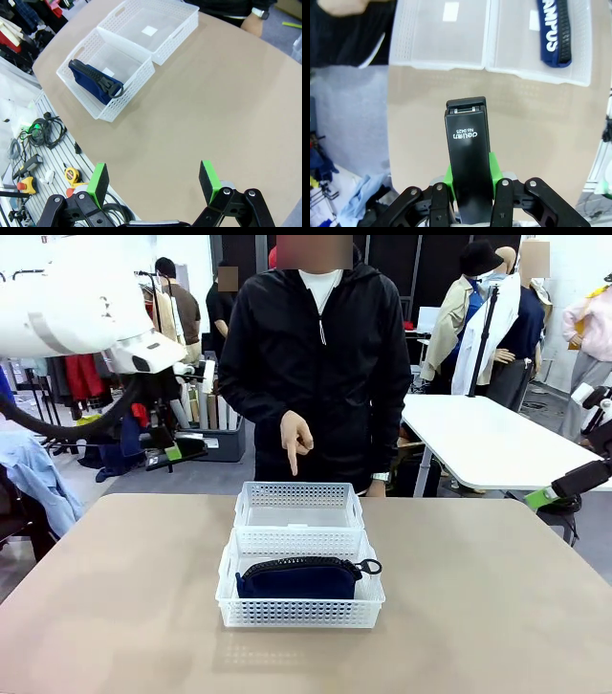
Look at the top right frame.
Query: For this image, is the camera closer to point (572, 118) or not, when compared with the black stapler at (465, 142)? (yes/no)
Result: no
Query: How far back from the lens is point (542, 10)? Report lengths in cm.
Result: 30.4cm
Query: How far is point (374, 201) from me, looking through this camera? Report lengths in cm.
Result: 137.4cm
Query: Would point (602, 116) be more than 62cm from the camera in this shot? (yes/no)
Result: no
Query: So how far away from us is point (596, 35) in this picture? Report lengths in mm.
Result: 296mm
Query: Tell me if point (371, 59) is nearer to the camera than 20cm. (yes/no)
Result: no
